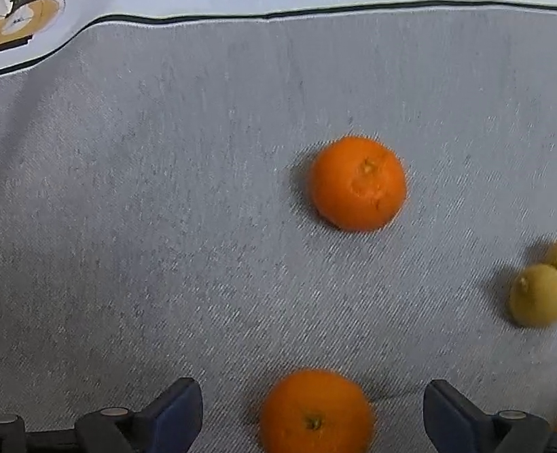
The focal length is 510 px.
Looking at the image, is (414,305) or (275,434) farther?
(414,305)

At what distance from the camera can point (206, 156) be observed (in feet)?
0.73

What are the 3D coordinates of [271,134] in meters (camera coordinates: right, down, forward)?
(-0.004, -0.042, 0.228)

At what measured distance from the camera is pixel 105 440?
0.275 ft

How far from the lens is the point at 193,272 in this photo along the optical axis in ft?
0.66

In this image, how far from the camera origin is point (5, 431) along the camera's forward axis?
0.08 meters

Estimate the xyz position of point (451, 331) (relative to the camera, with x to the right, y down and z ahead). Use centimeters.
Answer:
(7.0, 4.2, 19.4)

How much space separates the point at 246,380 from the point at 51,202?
0.379 feet

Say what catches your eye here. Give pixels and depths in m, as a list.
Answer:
- orange [316,422]: 0.149 m

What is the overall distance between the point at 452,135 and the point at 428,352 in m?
0.11

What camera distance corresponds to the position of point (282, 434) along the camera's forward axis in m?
0.15

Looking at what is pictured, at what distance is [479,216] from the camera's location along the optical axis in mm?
215

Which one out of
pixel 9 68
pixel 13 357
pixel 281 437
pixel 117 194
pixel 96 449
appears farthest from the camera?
pixel 9 68

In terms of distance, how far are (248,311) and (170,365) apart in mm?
37

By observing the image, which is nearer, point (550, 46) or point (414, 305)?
point (414, 305)

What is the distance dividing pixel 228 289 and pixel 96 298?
2.16 inches

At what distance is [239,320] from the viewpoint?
194 mm

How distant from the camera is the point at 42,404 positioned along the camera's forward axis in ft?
0.58
